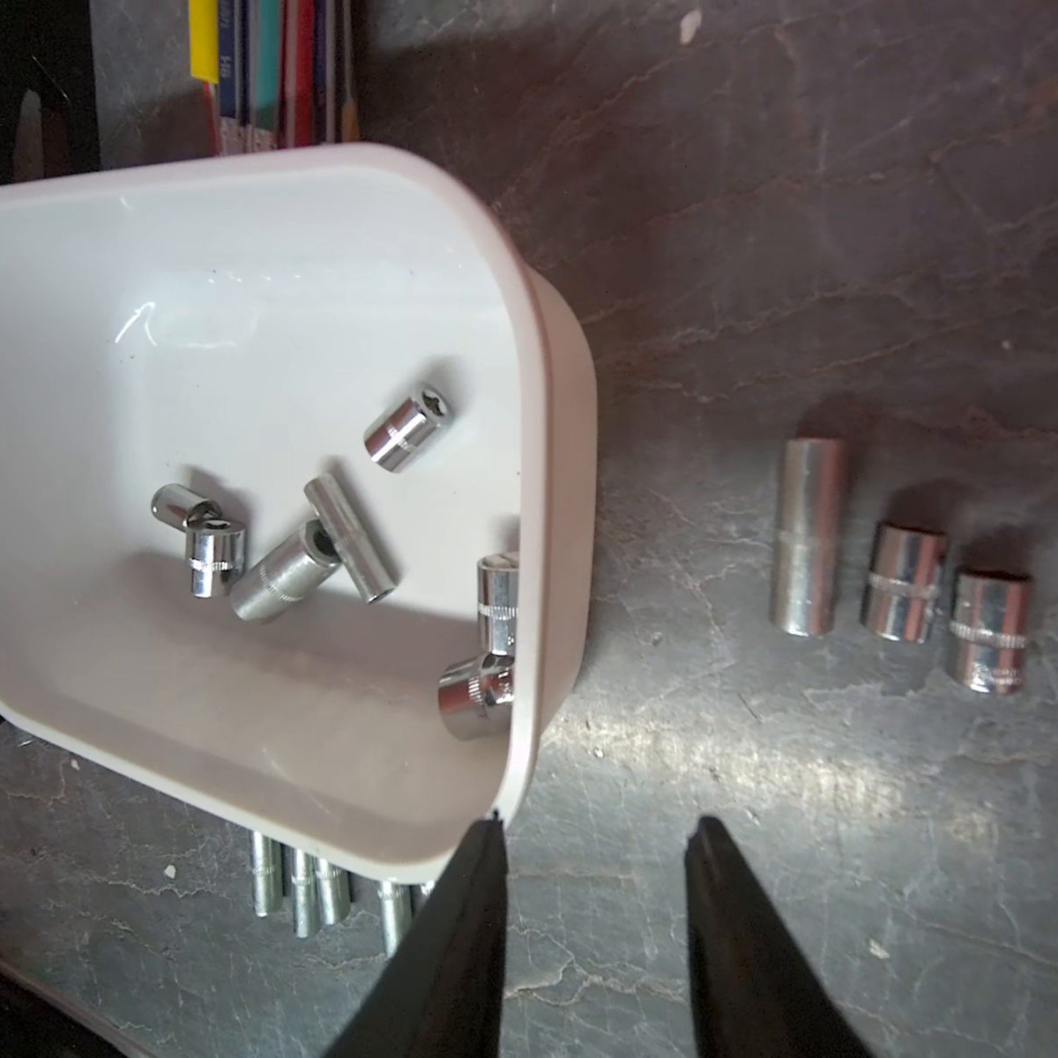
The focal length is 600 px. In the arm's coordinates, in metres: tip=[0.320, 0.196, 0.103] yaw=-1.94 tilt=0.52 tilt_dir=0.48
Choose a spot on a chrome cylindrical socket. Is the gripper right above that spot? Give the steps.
Chrome cylindrical socket: at (988, 619)
Spot straight below the gripper: (712, 662)
Offset right in the image ≈ 0.067 m
Offset up in the image ≈ 0.025 m
Image right, in the arm's axes = (cos(yaw), sin(yaw)) = (cos(-1.94), sin(-1.94)) = (-0.361, -0.933)
Image up, in the arm's axes = (-sin(yaw), cos(yaw)) = (0.933, -0.361)
Move = offset right × image right + offset up × image up = 0.067 × (-0.361, -0.933) + 0.025 × (0.933, -0.361) = (-0.001, -0.072) m
Goal = tip + move = (0.320, 0.196) + (-0.001, -0.072) = (0.319, 0.124) m
Length of the move = √((-0.001)² + (-0.072)²) = 0.072 m
Lined up (within 0.02 m)? 0.072 ≥ 0.02, so no
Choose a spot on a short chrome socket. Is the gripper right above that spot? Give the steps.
Short chrome socket: at (906, 570)
Spot straight below the gripper: (712, 662)
Offset right in the image ≈ 0.049 m
Offset up in the image ≈ 0.034 m
Image right, in the arm's axes = (cos(yaw), sin(yaw)) = (cos(-1.94), sin(-1.94)) = (-0.361, -0.933)
Image up, in the arm's axes = (-sin(yaw), cos(yaw)) = (0.933, -0.361)
Move = offset right × image right + offset up × image up = 0.049 × (-0.361, -0.933) + 0.034 × (0.933, -0.361) = (0.014, -0.058) m
Goal = tip + move = (0.320, 0.196) + (0.014, -0.058) = (0.334, 0.138) m
Length of the move = √(0.014² + (-0.058)²) = 0.060 m
Lined up (within 0.02 m)? 0.060 ≥ 0.02, so no
